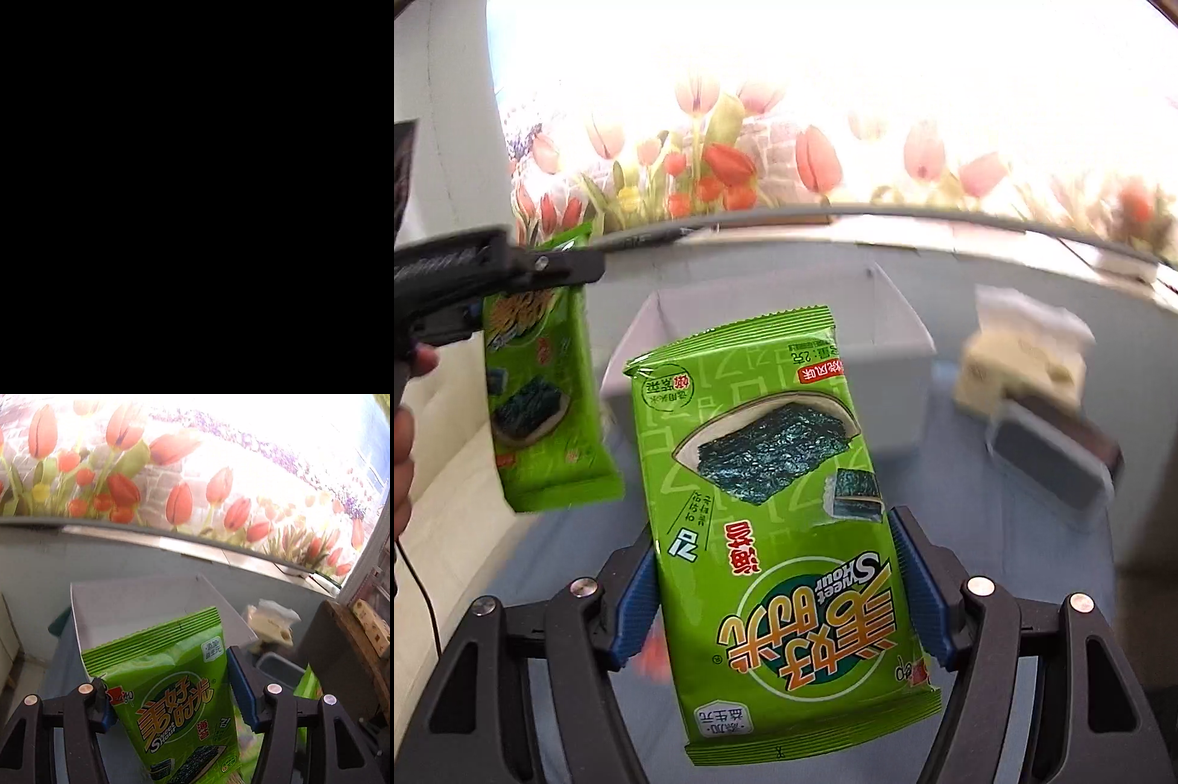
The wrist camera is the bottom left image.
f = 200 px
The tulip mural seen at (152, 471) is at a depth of 14.2 in.
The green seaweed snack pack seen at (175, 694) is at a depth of 3.4 in.
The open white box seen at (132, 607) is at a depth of 16.0 in.
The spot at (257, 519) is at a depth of 19.0 in.
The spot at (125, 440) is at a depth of 12.0 in.
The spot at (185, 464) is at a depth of 14.4 in.
